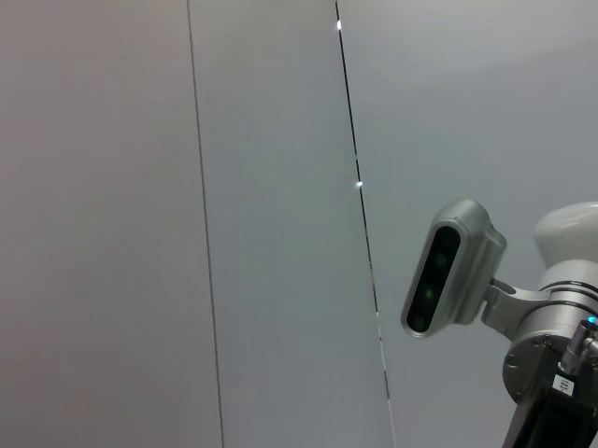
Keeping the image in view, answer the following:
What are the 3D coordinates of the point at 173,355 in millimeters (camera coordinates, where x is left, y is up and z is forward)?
(111, -120, 530)

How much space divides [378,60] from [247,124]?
318 mm

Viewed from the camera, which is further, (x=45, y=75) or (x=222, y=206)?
(x=222, y=206)

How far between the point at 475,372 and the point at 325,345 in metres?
0.232

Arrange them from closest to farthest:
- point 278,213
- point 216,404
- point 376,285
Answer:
point 216,404 → point 278,213 → point 376,285

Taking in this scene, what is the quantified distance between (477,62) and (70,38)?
1.872 feet

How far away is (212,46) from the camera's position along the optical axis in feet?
2.172

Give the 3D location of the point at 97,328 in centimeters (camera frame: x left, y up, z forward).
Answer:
(15.8, -8.3, 46.5)

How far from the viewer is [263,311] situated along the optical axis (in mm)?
660

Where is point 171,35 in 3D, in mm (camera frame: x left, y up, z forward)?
(128, 203, 605)

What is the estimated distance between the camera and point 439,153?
0.855m

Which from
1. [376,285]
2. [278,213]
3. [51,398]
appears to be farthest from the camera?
[376,285]

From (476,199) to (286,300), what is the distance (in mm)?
325

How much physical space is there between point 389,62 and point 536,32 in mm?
214

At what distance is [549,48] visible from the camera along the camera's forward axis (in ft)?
2.561

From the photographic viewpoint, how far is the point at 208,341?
57.4 cm

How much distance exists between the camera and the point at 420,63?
2.855ft

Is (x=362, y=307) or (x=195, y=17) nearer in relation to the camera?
(x=195, y=17)

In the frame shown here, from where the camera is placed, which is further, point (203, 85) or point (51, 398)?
point (203, 85)

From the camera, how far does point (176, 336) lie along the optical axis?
0.537 m

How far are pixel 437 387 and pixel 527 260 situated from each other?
0.749 feet

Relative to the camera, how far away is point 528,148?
0.796m

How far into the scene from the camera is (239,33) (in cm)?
71.4
